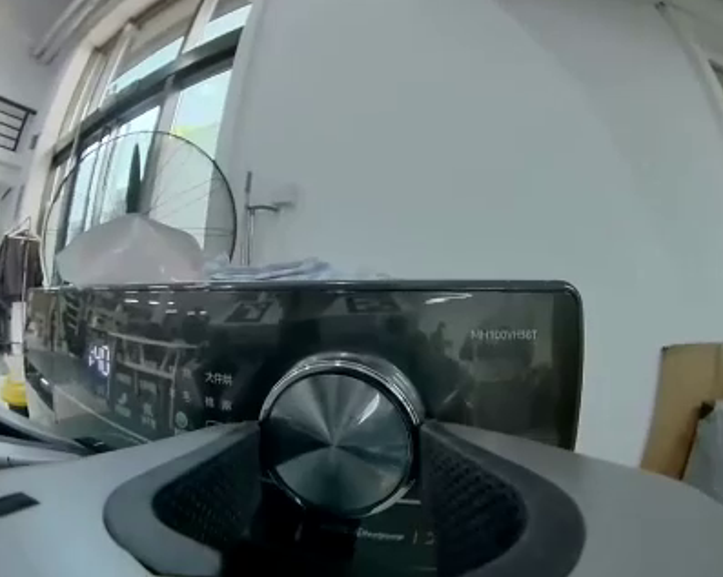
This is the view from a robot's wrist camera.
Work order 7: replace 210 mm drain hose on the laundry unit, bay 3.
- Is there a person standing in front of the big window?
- No, nobody is standing at the window.
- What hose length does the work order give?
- The work order gives a hose length of 210 mm.
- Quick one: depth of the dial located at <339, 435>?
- 89 mm
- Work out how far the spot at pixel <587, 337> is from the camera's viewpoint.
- 709 mm
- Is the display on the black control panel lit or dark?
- Lit
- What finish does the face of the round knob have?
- It has a shiny brushed-metal finish with streaks radiating from the centre.
